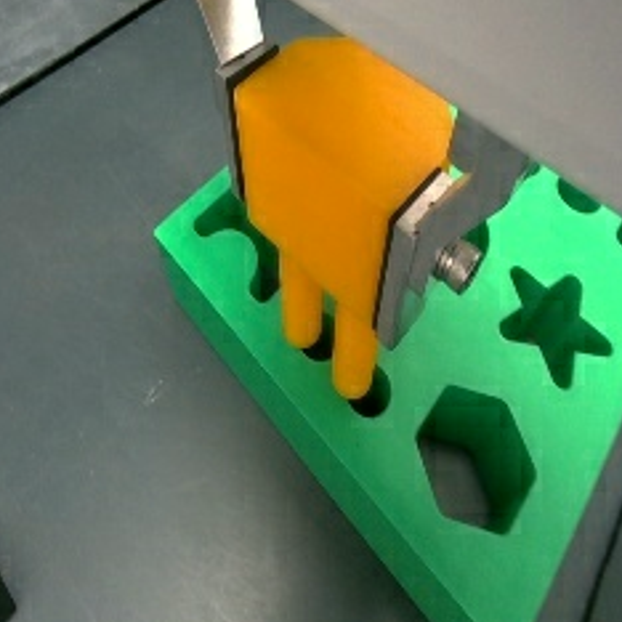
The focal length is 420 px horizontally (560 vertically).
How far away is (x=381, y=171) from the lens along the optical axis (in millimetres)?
118

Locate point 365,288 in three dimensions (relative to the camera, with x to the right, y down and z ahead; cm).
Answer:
(1.7, -0.5, 13.3)

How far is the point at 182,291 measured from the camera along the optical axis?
9.80 inches

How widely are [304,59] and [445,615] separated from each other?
7.11 inches

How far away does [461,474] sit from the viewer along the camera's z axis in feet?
0.767

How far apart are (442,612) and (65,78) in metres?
0.429

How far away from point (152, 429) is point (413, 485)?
0.149 m

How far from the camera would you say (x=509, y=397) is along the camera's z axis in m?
0.199

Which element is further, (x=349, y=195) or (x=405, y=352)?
(x=405, y=352)

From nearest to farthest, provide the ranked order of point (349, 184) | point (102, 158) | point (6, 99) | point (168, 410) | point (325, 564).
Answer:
1. point (349, 184)
2. point (325, 564)
3. point (168, 410)
4. point (102, 158)
5. point (6, 99)

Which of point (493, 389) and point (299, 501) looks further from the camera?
point (299, 501)

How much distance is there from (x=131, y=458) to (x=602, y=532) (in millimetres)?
259

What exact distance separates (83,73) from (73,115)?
4.6 cm

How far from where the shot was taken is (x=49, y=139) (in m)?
0.339

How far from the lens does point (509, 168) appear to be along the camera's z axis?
0.093 meters

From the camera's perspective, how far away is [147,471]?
0.229m

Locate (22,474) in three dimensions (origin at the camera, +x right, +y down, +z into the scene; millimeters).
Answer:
(-162, 69, 225)

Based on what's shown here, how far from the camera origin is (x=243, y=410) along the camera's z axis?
0.245m

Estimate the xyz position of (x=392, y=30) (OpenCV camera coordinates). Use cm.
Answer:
(1.5, -3.8, 7.6)

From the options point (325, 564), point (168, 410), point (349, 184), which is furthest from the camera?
point (168, 410)

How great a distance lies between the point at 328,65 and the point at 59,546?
219 mm

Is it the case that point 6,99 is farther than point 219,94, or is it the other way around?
point 6,99

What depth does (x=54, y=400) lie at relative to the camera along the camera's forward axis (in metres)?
0.244
